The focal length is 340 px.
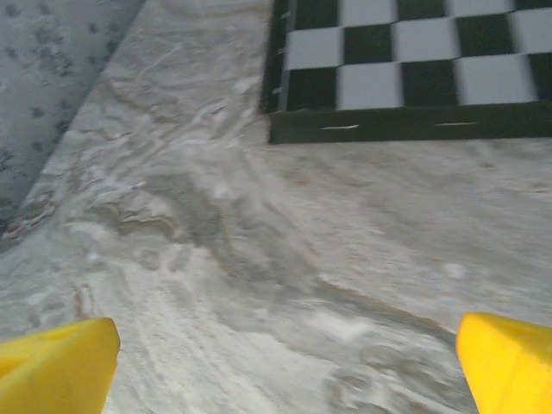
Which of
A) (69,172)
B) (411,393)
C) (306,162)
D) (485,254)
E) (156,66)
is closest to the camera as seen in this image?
(411,393)

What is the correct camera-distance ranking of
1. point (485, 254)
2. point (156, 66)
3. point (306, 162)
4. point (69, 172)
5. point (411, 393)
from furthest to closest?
point (156, 66)
point (69, 172)
point (306, 162)
point (485, 254)
point (411, 393)

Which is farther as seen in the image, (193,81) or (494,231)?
(193,81)

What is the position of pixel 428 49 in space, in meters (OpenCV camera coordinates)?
(0.106, -0.113, 0.239)

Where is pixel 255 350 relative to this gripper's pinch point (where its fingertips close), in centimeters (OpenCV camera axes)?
(-1.7, 5.8, 12.7)

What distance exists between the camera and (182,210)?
10.69 inches

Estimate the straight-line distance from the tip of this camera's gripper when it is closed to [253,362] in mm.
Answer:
141

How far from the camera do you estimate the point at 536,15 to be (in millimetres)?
234

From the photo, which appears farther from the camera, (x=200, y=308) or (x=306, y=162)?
(x=306, y=162)

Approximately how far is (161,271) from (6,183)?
189 millimetres

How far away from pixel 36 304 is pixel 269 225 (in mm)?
194

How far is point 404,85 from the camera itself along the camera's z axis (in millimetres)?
231

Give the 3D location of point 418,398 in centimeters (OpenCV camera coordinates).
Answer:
(8.0, 11.0, 19.3)

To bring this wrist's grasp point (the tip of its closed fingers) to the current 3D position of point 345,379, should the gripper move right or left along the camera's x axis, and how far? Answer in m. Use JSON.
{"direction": "right", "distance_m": 0.038}

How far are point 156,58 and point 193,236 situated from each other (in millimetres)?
208

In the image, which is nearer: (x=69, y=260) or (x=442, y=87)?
(x=442, y=87)

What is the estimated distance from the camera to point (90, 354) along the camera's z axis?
3.24 inches

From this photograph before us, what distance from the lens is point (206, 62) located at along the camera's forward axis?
1.095 feet

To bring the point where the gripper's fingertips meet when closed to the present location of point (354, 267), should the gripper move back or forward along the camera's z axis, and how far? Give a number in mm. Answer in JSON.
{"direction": "forward", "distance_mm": 136}

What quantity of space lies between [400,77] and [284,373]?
0.212m

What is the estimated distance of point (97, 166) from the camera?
30.6 centimetres

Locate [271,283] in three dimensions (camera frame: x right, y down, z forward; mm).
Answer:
(-6, 53, 235)

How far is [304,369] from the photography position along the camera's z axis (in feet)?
0.689

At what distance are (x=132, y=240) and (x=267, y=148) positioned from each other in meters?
0.131

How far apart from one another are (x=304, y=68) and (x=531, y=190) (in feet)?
0.593

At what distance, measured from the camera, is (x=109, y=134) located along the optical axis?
1.048 feet

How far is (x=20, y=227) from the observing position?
29.5cm
